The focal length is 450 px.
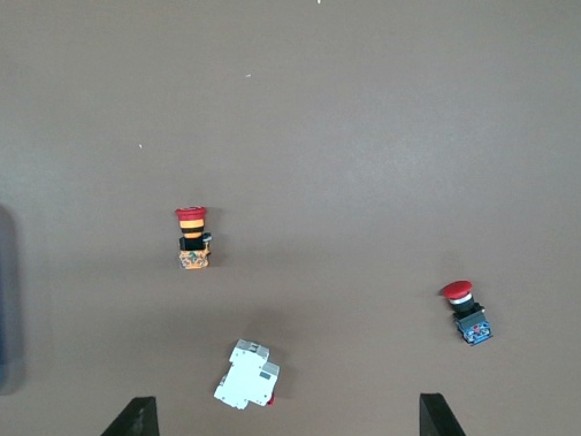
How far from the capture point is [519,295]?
0.567m

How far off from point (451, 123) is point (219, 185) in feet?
1.015

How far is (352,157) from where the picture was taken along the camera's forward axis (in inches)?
22.63

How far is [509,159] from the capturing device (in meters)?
0.560

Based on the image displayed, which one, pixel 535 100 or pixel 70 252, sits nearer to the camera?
pixel 535 100

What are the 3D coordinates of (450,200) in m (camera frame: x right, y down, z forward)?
(0.208, -0.022, 0.568)

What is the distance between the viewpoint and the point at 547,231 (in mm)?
561

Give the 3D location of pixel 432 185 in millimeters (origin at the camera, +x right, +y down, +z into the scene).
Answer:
(183, -42, 569)

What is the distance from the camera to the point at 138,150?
59.4 cm

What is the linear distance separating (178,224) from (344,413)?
1.114 ft

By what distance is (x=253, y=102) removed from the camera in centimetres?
58.0

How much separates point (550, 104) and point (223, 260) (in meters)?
0.467

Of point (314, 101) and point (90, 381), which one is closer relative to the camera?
point (314, 101)

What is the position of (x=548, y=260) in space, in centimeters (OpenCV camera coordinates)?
(34.0, 5.6, 56.2)

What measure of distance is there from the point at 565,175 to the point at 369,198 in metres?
0.255

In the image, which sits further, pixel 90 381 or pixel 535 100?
pixel 90 381

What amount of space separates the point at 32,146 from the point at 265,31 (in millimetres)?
337

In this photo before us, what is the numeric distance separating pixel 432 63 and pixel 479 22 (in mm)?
77

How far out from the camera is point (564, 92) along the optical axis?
55.1 centimetres

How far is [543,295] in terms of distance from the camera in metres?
0.565

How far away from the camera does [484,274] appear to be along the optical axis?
0.569 m
